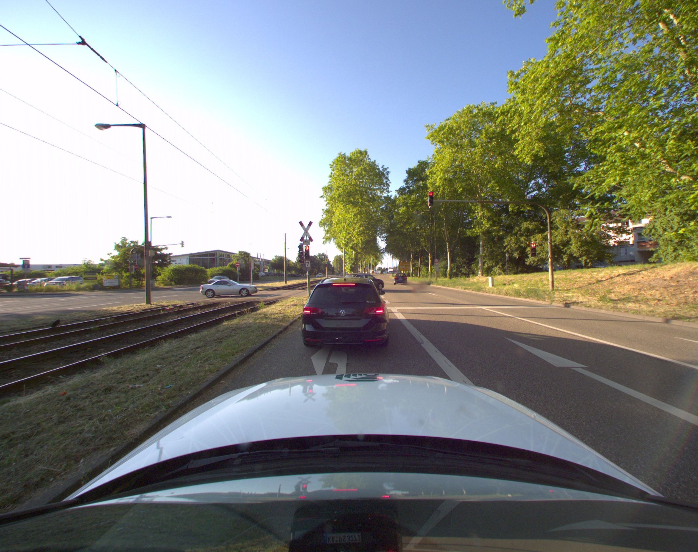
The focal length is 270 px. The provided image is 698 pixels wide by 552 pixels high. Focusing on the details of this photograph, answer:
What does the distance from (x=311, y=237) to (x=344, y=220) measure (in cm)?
2815

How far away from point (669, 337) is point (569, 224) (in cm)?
2442

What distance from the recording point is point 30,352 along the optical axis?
6.08 metres

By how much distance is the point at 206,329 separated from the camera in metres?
7.38

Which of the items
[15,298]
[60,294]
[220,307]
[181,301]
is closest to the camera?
[220,307]

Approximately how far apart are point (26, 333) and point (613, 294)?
21577 millimetres

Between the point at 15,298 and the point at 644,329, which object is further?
the point at 15,298

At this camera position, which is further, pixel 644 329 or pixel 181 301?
pixel 181 301

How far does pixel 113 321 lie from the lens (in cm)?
1058

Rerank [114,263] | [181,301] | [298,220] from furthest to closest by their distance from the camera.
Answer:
[114,263] > [181,301] > [298,220]

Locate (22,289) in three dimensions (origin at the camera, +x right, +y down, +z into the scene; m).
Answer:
(-34.82, 1.36, 29.14)

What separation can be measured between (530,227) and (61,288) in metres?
52.7

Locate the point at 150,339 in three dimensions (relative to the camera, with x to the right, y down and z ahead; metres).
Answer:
(-5.26, 1.65, 7.19)

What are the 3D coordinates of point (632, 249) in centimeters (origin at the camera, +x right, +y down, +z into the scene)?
(5371, -499, 4934)

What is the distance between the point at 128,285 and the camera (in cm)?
3691

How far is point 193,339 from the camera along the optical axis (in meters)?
6.13

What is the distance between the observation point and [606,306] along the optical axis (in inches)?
390

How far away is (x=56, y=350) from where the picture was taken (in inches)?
228

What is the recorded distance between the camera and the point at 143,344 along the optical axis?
6129mm

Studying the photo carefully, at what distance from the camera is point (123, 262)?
36.9 metres

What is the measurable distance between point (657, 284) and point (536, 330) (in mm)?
9584

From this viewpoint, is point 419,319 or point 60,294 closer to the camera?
point 419,319

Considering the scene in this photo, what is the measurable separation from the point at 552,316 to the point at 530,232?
75.6ft
